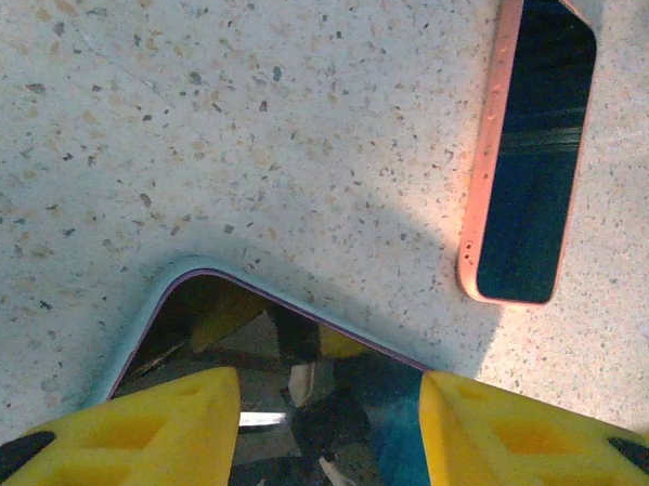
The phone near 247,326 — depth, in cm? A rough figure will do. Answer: 12
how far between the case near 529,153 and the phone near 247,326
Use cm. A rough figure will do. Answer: 16
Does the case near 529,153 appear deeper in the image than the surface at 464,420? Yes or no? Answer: yes
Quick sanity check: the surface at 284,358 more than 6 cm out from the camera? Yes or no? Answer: yes
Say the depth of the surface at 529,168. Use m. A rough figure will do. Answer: 0.20
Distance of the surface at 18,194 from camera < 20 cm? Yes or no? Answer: yes
